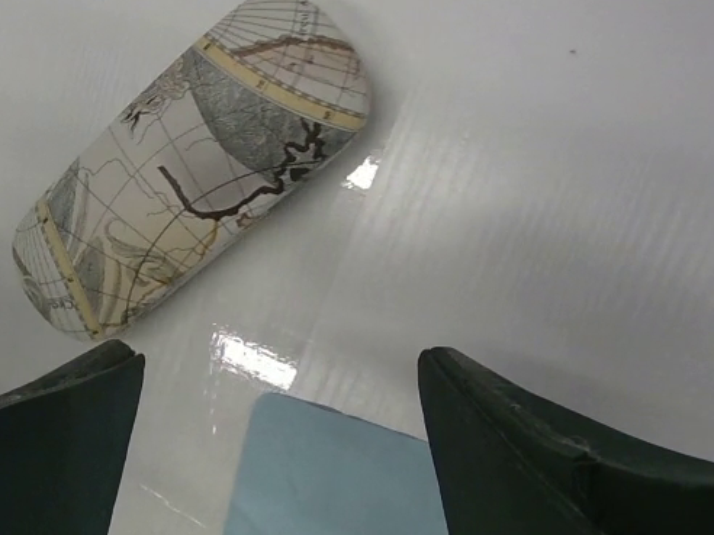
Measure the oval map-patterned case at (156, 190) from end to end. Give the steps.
Physical size ≈ 15.2 cm
Edge pixels: (29, 297), (341, 35)
Size in pixels = √((341 - 29)² + (297 - 35)²) = 407 px
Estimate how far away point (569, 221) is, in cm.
19.6
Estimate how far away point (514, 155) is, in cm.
19.9
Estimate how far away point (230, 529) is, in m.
0.244
